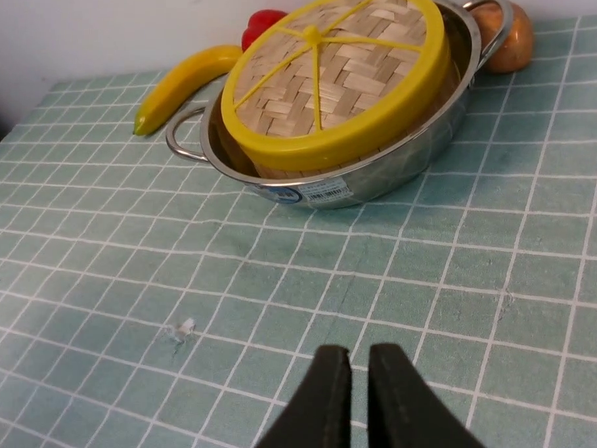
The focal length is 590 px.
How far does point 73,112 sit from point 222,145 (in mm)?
445

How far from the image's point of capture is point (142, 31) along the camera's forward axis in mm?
849

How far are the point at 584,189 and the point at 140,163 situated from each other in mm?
502

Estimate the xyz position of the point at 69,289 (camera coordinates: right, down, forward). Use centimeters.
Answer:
(-23.5, 6.8, 63.1)

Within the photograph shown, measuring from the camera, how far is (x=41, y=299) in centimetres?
63.8

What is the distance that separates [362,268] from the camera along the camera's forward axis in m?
0.491

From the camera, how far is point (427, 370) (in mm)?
409

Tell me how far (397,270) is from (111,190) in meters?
0.395

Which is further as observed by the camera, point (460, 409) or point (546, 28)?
point (546, 28)

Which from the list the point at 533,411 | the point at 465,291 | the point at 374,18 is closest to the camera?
the point at 533,411

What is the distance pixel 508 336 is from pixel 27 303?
49.1 cm

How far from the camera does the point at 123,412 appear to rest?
496 mm

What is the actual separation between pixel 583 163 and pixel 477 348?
7.14 inches

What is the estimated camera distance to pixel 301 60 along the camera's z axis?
527mm

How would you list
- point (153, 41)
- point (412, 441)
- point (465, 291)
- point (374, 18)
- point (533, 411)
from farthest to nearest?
1. point (153, 41)
2. point (374, 18)
3. point (465, 291)
4. point (533, 411)
5. point (412, 441)

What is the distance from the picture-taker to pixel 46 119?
930mm

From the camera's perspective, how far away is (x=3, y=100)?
3.672 ft

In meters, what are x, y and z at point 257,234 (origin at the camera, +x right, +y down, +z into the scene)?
(-0.039, 0.010, 0.568)

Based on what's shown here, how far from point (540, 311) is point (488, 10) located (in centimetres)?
29.4

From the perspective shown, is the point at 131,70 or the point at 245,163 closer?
the point at 245,163

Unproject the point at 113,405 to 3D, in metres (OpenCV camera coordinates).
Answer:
(-0.153, 0.151, 0.505)

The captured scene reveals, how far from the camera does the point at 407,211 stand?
0.512 meters

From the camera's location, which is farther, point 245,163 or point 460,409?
point 245,163
